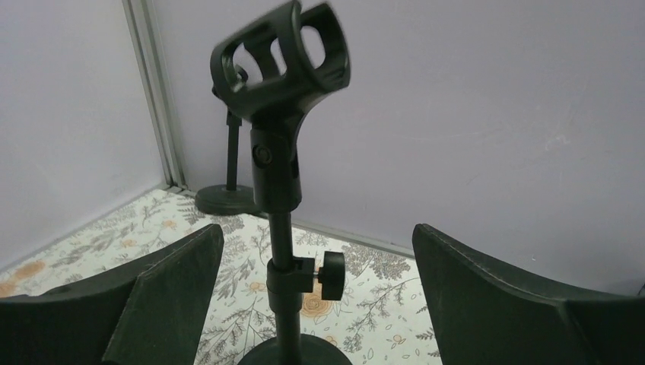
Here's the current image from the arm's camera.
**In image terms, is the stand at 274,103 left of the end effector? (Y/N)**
Y

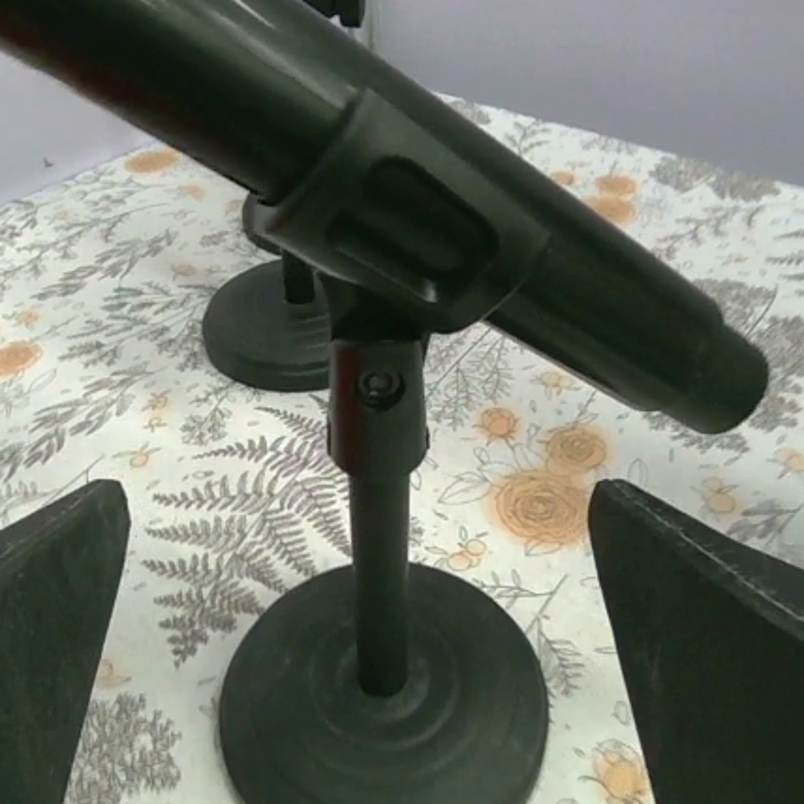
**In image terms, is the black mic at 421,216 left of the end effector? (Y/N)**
N

